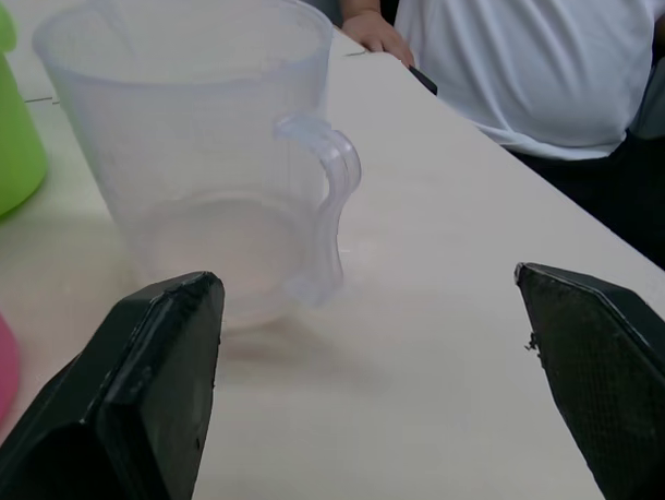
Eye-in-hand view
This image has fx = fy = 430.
(1) Does point x=554, y=343 fall at a range of less than 200 mm from the camera? True or false?
Solution: True
(2) Does point x=539, y=268 fall at a range of less than 140 mm from the camera? True or false?
Solution: True
(3) Does point x=582, y=445 fall at a range of less than 30 mm from the camera? True or false?
Solution: False
(4) Does point x=204, y=276 fall at a range of less than 60 mm from the camera? True or false?
Solution: False
(5) Does point x=636, y=108 fall at a range of less than 300 mm from the camera? True or false?
Solution: False
(6) Does point x=587, y=13 fall at a range of less than 1000 mm from the camera? True or false?
Solution: True
